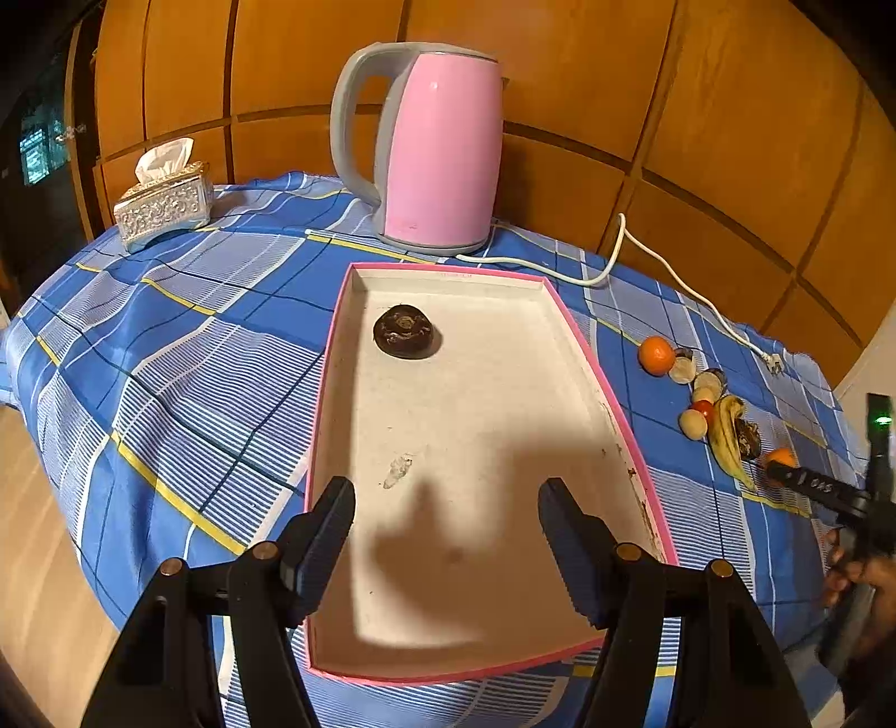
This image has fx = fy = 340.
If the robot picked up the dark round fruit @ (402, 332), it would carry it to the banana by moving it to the right in the frame.
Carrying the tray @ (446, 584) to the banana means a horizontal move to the right in the frame.
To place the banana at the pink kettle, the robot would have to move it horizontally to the left in the image.
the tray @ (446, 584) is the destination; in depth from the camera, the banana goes closer
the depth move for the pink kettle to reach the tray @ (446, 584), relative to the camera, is closer
